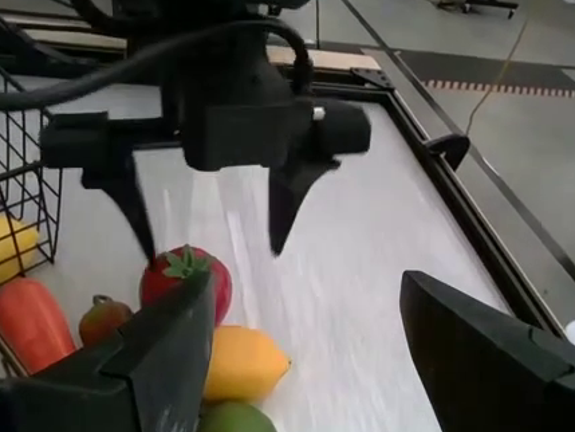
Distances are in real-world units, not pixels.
The segment joining the point at (252, 0) and the point at (83, 130) has a length of 11cm.
As for the point at (216, 69) and the point at (432, 22), the farther away is the point at (432, 22).
The point at (413, 354) sits 10cm from the camera.
